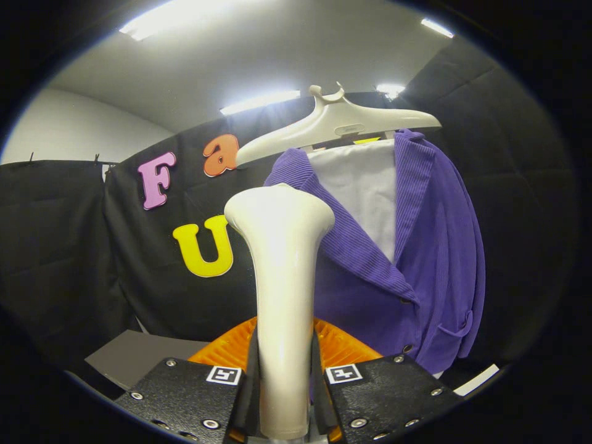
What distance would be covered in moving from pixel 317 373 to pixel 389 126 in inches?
13.94

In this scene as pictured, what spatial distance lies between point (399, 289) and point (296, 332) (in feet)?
0.58

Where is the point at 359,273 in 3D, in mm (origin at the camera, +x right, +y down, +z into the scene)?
(76, 69, 225)

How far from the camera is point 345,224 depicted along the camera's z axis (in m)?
0.25

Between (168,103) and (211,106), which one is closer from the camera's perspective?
(168,103)

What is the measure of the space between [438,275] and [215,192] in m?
0.93

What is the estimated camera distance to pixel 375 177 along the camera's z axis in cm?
26.2

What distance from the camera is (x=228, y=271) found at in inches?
34.71

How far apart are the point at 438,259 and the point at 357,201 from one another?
0.495 feet

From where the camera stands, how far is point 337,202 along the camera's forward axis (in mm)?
258

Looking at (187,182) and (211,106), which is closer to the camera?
(187,182)

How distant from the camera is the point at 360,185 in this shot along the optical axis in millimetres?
266

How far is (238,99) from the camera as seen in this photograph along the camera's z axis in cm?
231.5

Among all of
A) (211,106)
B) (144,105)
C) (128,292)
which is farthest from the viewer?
(211,106)

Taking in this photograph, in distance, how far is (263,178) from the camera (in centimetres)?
88.7

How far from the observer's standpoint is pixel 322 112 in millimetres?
284

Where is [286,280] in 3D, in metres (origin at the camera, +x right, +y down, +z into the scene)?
(-0.005, 0.037, 0.109)

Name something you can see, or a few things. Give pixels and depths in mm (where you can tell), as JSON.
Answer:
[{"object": "pale plastic hanger", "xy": [338, 123]}, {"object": "plain white room wall", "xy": [73, 132]}, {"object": "purple cardigan", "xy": [437, 246], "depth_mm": 229}, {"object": "steamer", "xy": [282, 296], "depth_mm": 105}]
